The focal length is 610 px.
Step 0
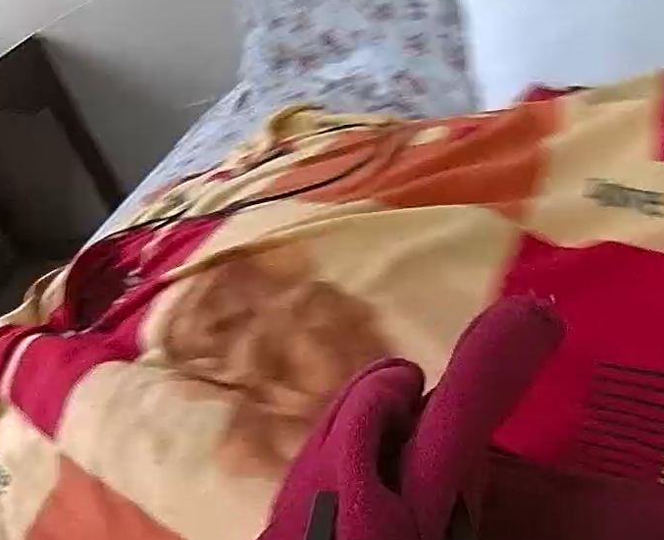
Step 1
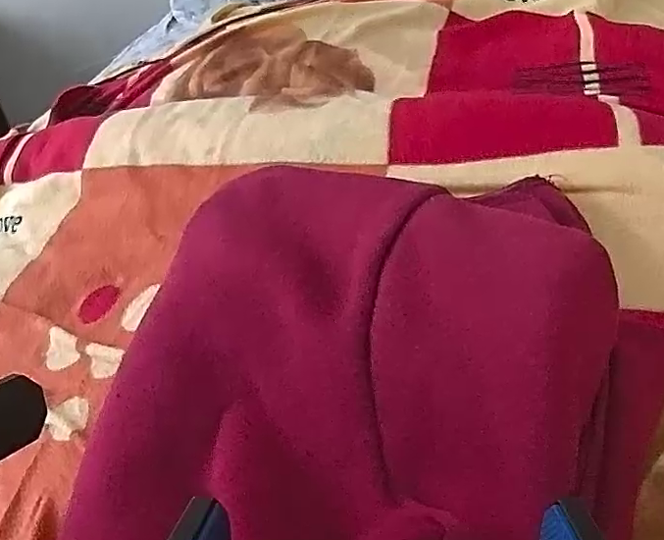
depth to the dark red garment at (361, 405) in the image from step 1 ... 18.3 centimetres
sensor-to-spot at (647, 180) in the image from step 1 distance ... 27.0 centimetres
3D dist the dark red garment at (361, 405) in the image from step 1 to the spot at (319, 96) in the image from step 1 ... 30.4 centimetres
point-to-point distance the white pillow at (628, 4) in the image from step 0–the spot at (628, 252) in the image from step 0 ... 36.4 centimetres
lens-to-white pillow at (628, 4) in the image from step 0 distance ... 54.5 centimetres
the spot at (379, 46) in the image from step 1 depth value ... 51.1 centimetres
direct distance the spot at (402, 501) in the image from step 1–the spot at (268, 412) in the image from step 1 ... 5.7 centimetres
